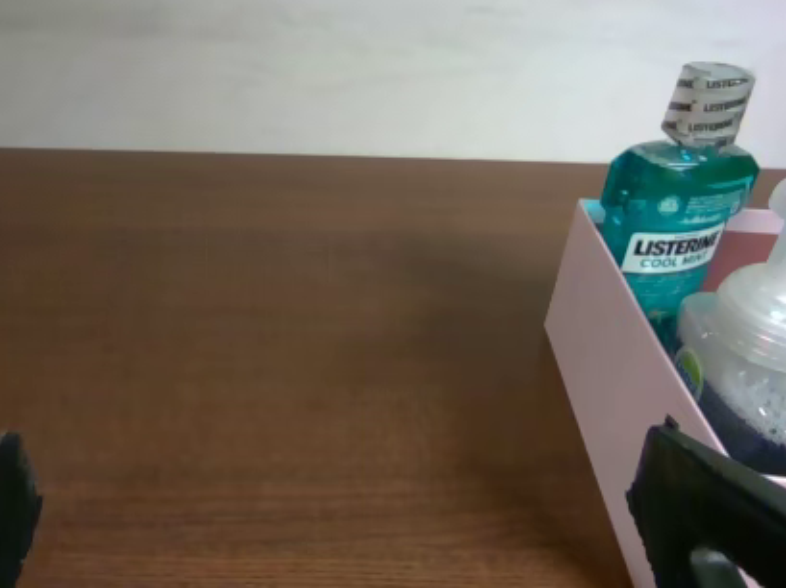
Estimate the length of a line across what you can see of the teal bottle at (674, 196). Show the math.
Physical size ~ 6.6 cm
Edge pixels: (612, 166), (728, 222)
Size in pixels = sqrt((728 - 612)**2 + (222 - 166)**2) = 129 px
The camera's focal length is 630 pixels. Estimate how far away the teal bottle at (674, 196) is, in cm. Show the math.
Depth = focal length * physical size / size in pixels = 630 * 6.6 / 129 = 32.2 cm
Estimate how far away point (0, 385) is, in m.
0.346
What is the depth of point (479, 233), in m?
0.508
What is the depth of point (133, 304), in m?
0.412
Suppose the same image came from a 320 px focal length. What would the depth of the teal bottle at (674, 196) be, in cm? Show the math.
Depth = focal length * physical size / size in pixels = 320 * 6.6 / 129 = 16.4 cm
